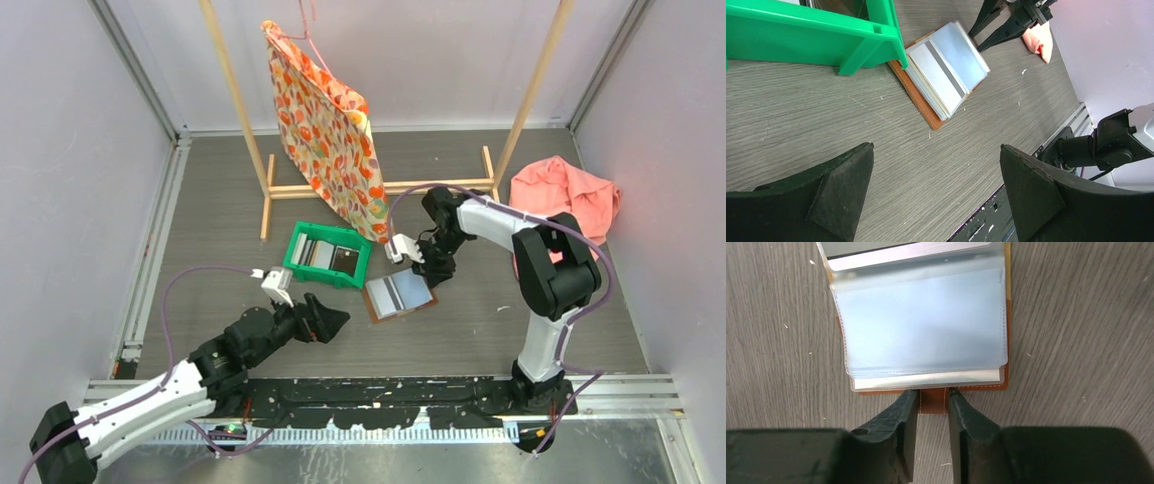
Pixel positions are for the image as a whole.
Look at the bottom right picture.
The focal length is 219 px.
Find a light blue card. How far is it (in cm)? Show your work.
Pixel: (922, 322)
Opposite edges: (842, 328), (1004, 309)
Apparent span = √((1004 − 842)² + (328 − 309)²) = 163 px
True span ≈ 9.2 cm
Distance = focal length × true span ÷ apparent span = 219 × 9.2 ÷ 163 = 12.4 cm
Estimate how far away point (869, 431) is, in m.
0.075
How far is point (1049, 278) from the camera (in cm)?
11.6
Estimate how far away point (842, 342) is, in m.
0.148
